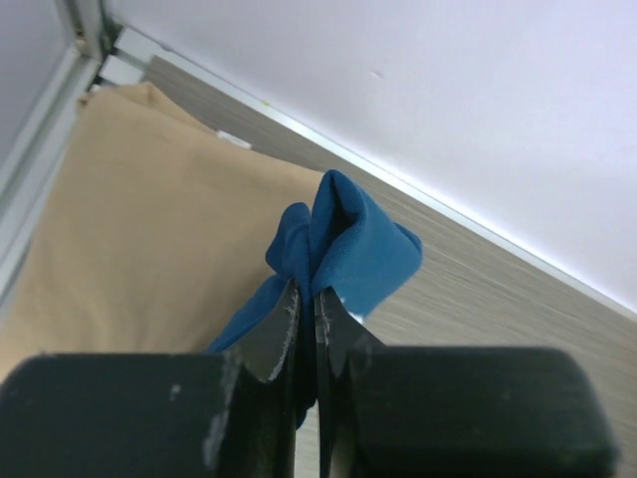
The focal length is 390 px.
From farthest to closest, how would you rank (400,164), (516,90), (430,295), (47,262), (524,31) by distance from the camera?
(430,295), (400,164), (47,262), (516,90), (524,31)

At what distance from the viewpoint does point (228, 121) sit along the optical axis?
0.353 meters

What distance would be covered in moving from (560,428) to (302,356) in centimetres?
7.8

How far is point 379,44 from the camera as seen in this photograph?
25.6 centimetres

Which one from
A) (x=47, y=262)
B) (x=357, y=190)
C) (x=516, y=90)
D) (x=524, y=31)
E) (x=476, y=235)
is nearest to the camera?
(x=357, y=190)

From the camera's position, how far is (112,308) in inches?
11.33

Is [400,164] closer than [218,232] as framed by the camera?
No

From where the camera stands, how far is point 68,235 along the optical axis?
0.917 ft

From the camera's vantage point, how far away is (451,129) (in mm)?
318

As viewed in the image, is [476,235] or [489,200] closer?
[489,200]

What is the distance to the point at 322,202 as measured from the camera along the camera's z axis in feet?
0.468

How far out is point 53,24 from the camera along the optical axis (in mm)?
294

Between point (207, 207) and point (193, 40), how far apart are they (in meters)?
0.139

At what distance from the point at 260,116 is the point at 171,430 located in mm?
366

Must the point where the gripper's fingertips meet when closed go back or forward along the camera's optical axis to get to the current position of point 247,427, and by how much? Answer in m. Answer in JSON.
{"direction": "back", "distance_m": 0.103}

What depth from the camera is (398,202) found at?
16.56 inches

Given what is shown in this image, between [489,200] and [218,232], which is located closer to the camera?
[218,232]

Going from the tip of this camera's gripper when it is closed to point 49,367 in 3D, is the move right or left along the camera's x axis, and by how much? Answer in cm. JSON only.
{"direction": "left", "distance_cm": 2.0}

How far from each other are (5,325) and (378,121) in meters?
0.320

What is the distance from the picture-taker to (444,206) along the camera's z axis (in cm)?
44.6

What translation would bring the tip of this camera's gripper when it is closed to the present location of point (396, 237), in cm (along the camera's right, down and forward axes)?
(3.5, -2.0, 1.1)

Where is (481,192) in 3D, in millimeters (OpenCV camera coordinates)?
(166, -50, 401)

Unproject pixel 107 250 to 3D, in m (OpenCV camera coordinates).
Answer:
(-0.158, 0.007, 0.289)

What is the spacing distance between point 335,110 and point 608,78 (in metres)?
0.198

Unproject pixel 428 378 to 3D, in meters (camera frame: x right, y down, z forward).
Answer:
(0.009, 0.012, 0.033)

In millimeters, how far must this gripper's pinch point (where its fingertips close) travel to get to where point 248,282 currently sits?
180

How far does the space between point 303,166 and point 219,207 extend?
9.8cm
